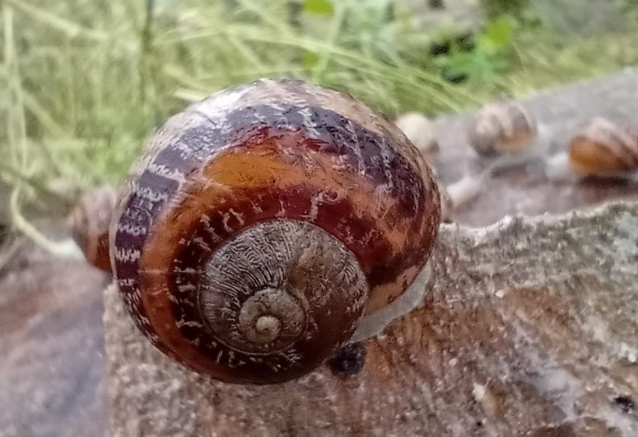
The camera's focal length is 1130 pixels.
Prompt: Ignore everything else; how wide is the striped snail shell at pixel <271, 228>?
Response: 3.0 centimetres.

